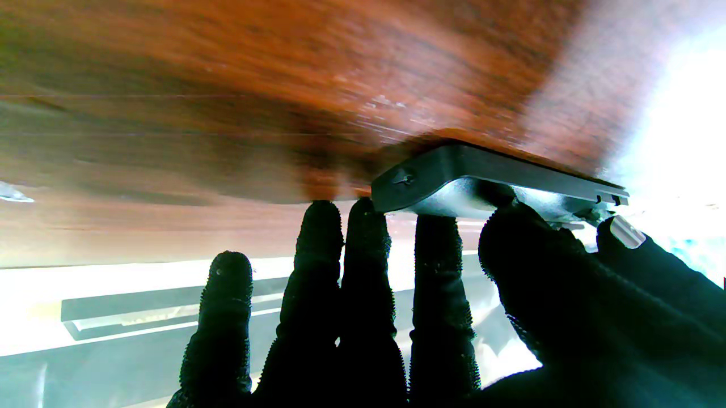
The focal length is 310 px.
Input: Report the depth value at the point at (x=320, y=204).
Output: About 0.119 m.
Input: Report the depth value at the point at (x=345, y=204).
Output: About 0.137 m.
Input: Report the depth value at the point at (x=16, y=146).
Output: About 0.066 m.
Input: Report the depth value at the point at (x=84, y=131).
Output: About 0.063 m.
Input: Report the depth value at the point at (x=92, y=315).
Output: About 0.365 m.
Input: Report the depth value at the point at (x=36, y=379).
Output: About 0.328 m.
